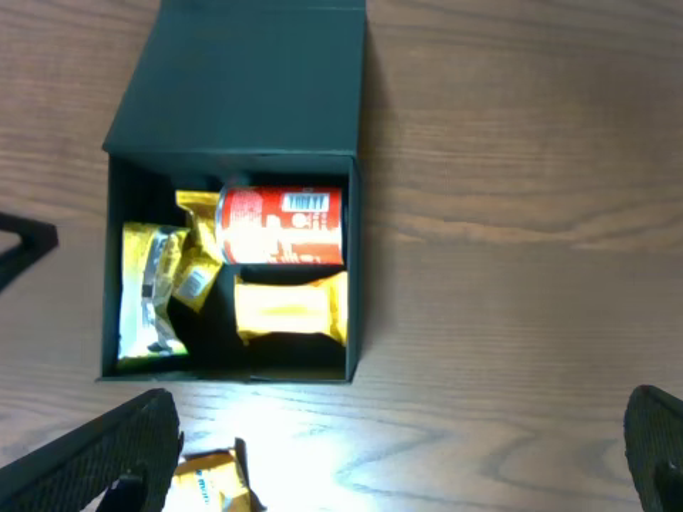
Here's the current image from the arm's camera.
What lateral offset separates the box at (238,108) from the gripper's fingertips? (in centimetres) Close to 13.2 cm to the left.
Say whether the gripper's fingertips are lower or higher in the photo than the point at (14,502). The gripper's fingertips are higher in the photo.
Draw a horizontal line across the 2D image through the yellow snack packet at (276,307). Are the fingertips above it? No.
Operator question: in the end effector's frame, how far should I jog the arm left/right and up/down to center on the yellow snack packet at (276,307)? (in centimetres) Move 10.4 cm to the left and 13.8 cm down.
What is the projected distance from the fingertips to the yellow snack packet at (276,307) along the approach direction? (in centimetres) 27.3 cm along the approach axis.
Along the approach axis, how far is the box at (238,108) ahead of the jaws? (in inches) 12.8 in ahead.
